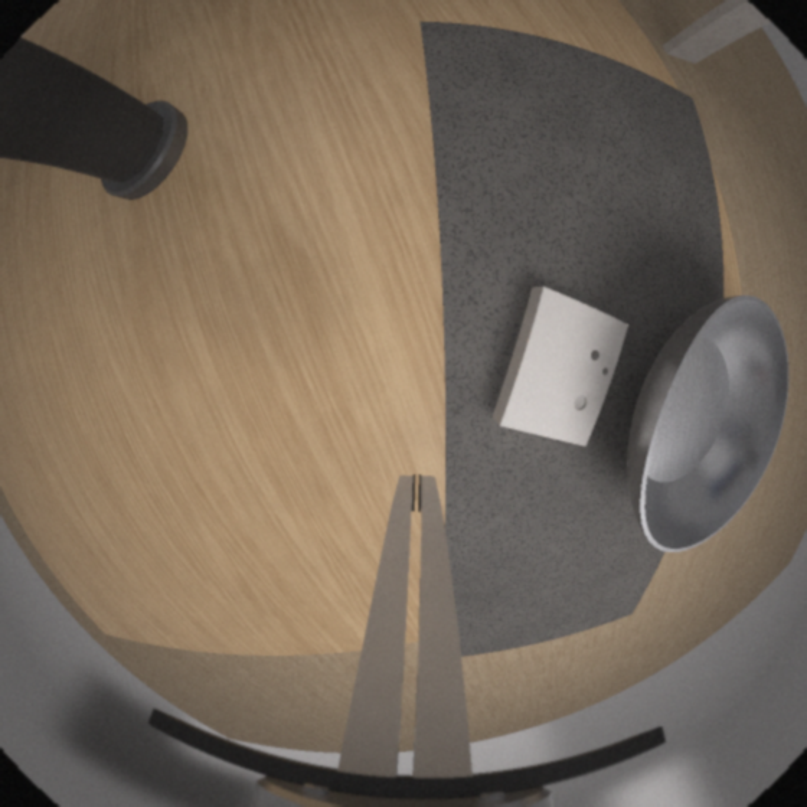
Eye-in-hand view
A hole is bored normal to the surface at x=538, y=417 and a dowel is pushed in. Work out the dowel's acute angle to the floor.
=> 90°
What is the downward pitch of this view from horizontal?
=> 73°
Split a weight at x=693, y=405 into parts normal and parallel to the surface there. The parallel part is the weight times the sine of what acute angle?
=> 0°
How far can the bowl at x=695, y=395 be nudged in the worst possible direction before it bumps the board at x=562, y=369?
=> 1.0 in
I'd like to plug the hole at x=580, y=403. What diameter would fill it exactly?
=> 0.5 in
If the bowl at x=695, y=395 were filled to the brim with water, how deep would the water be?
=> 2.4 in
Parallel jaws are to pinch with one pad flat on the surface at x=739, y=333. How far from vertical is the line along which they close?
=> 51°
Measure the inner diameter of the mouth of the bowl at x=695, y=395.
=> 8.7 in
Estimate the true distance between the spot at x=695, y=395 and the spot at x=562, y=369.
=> 6.6 in
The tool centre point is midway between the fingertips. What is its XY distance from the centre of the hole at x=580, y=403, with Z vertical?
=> 4.8 in
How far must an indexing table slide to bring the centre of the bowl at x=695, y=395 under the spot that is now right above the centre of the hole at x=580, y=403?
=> 5.7 in
